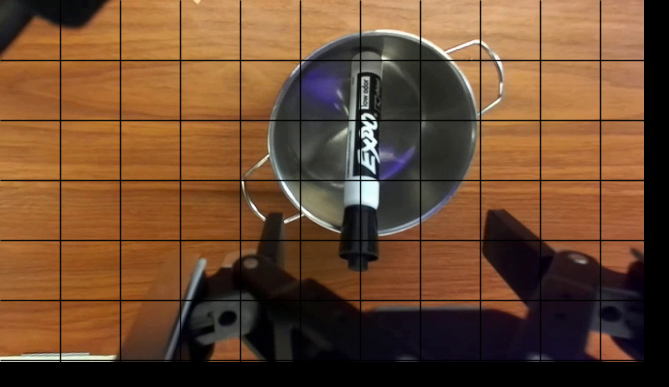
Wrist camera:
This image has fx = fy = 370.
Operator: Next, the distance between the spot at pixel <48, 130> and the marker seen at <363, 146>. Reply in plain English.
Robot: Straight-line distance, the spot at pixel <48, 130> to the marker seen at <363, 146>: 20.3 cm.
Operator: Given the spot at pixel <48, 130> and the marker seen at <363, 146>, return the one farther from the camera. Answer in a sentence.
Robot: Between the spot at pixel <48, 130> and the marker seen at <363, 146>, the more distant from the lens is the spot at pixel <48, 130>.
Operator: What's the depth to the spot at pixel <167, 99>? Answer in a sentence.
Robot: Relative to the camera, the spot at pixel <167, 99> sits at a depth of 23.3 cm.
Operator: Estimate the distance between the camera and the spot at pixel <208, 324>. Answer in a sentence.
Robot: Along the camera's viewing axis, the spot at pixel <208, 324> is 10.8 cm out.
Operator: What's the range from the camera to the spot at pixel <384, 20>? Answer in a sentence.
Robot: The spot at pixel <384, 20> sits 22.4 cm from the camera.
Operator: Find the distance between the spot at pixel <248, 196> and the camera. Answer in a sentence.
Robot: The z-distance from the camera to the spot at pixel <248, 196> is 25.1 cm.
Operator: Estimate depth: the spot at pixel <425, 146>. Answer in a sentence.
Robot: Seen from the camera, the spot at pixel <425, 146> lies at a depth of 21.1 cm.
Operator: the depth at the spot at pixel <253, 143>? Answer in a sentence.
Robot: Measured from the camera, the spot at pixel <253, 143> is 24.2 cm away.
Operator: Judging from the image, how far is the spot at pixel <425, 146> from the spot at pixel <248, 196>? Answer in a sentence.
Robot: The 3D distance between the spot at pixel <425, 146> and the spot at pixel <248, 196> comes to 12.0 cm.
